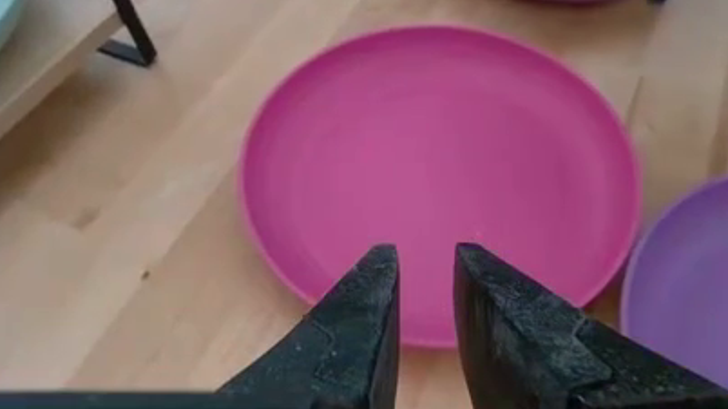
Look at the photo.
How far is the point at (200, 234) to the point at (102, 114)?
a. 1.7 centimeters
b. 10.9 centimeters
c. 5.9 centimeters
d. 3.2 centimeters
b
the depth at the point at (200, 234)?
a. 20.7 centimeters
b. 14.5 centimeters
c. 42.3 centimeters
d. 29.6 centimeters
d
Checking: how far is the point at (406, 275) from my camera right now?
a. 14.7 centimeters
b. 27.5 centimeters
b
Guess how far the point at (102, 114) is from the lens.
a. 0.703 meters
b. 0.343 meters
b
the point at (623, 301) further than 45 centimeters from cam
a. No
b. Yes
a
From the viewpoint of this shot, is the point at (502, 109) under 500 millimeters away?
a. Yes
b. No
a
